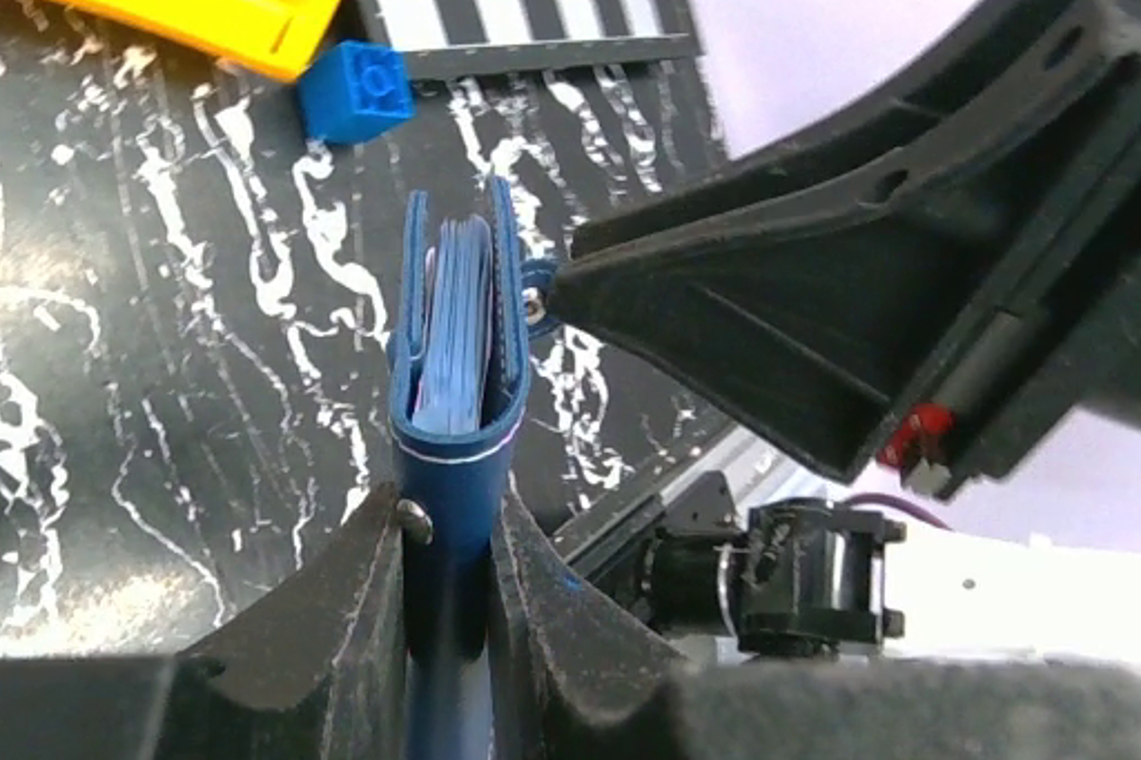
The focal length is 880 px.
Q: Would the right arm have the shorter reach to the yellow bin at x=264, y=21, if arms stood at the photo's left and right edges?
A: no
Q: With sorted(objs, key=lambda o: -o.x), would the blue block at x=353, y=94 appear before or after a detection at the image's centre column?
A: after
